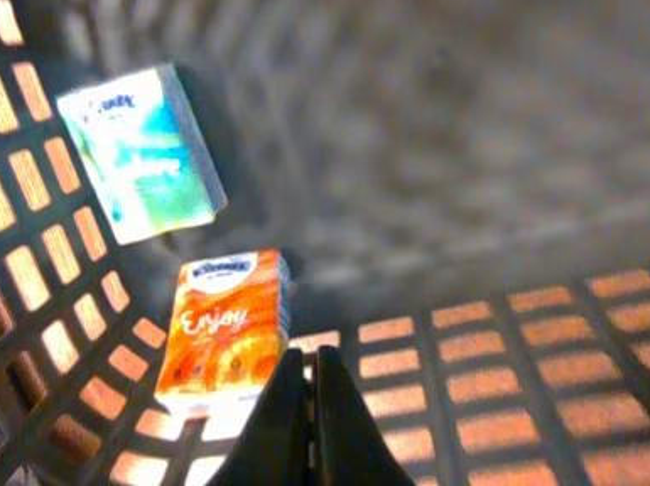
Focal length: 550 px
Input: Given the gripper's current pointing direction, how far ahead of the fingertips is the orange kleenex pack located at (230, 316)?
Output: roughly 0.119 meters
Input: From the jaws, how far left or right is the orange kleenex pack located at (230, 316)?
Output: left 0.037 meters
